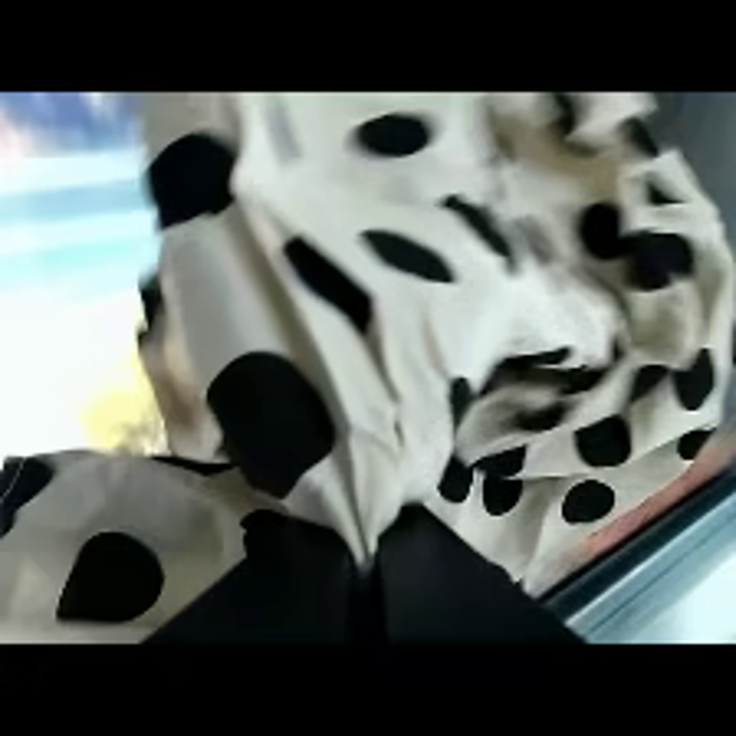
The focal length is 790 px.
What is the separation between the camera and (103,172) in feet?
1.079

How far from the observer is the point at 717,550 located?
695 mm

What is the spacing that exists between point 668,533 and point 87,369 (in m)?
0.505

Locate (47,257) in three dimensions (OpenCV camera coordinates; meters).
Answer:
(-0.120, -0.050, 0.321)

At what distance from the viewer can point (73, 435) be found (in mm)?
338

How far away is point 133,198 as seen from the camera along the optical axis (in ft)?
1.110

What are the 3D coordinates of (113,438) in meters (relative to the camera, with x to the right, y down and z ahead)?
(-0.101, 0.025, 0.348)

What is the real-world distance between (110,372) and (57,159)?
0.297 ft

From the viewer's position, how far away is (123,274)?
340mm

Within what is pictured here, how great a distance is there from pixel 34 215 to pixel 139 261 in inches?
1.83

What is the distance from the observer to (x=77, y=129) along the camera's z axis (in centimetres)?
31.8

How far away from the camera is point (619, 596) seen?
0.607 meters

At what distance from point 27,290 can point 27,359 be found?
2.8cm

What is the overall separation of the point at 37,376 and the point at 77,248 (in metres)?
0.056

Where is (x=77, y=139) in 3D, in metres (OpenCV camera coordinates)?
(-0.107, -0.098, 0.318)

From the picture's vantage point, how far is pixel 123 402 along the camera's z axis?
34.8 cm

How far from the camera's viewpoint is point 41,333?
0.321 meters

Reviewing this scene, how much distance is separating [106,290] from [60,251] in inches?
0.97
